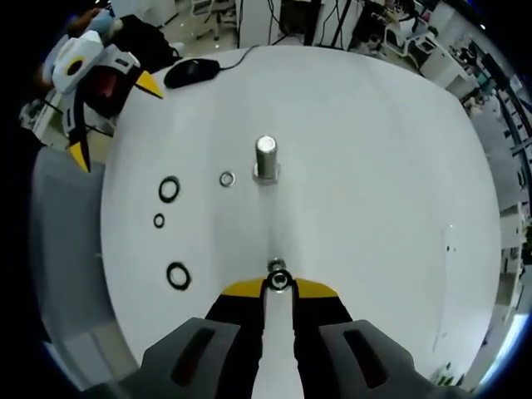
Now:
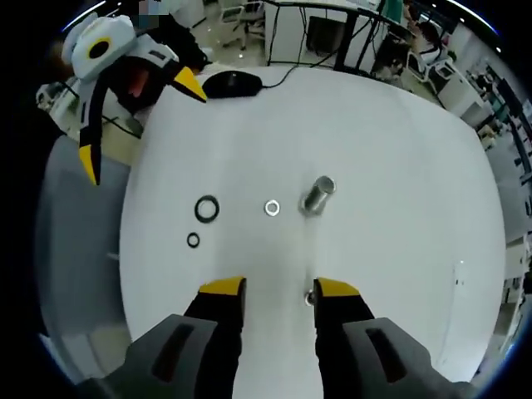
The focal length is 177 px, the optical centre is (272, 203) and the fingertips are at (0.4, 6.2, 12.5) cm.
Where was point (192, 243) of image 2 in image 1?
[158, 224]
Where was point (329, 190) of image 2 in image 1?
[269, 149]
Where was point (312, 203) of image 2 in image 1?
[264, 169]
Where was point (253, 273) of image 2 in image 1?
[215, 248]
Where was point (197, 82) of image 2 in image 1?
[155, 81]
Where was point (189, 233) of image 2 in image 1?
[155, 215]
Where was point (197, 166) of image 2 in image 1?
[160, 152]
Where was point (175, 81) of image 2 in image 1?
[137, 83]
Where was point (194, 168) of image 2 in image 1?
[157, 154]
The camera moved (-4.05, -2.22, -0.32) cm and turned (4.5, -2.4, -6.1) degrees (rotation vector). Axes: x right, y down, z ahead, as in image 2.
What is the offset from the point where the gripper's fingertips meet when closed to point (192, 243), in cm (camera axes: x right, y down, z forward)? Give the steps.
Same point in image 1: (158, 224)
Lens distortion: too large to triangulate
Depth by eye ≈ 19.7 cm
Right of the camera ≈ -9.9 cm
Down from the camera ≈ 5.0 cm
Offset = (right, down, depth) - fingertips = (-9.9, 5.0, 19.7) - (0.4, 6.2, 12.5) = (-10.3, -1.2, 7.2) cm
Between the fingers? no
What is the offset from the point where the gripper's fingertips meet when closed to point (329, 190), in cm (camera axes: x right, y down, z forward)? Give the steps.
Same point in image 1: (269, 149)
Lens distortion: small
Without the rotation = (269, 149) rotated by (-4.5, 2.4, 6.1) degrees = (281, 164)
Parallax in x = 281 - 329 = -48 px
Pixels from centre = 281 - 272 = 9 px
Depth = (focal length · move right - pixels from centre · move ahead) / parallax = (177 · (-4.05) - 9 · (-0.32)) / (-48) = (-716.85 - (-2.88)) / (-48) = -713.97 / (-48) = 14.9 cm
Right of the camera ≈ 5.0 cm
Down from the camera ≈ -1.1 cm
Offset = (right, down, depth) - fingertips = (5.0, -1.1, 14.9) - (0.4, 6.2, 12.5) = (4.6, -7.3, 2.4) cm
Between the fingers? no
